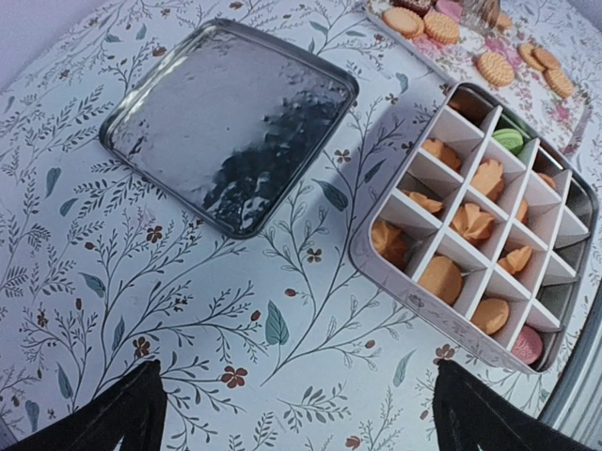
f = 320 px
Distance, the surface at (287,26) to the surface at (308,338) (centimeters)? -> approx 30.7 cm
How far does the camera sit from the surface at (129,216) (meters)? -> Looks like 0.242 m.
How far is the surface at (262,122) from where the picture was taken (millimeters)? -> The surface at (262,122) sits about 266 mm away.
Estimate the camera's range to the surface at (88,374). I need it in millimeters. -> Roughly 205 mm from the viewpoint.
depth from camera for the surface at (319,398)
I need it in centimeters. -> The depth is 21.1 cm.
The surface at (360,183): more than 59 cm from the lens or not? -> No
